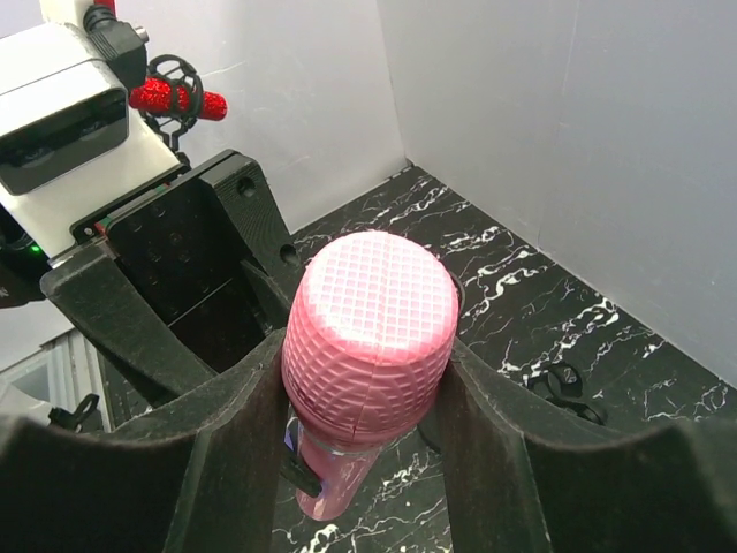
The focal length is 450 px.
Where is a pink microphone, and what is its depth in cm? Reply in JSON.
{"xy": [374, 308], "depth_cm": 10.5}
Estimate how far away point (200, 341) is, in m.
0.201
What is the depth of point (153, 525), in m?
0.055
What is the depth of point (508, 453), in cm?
6.6
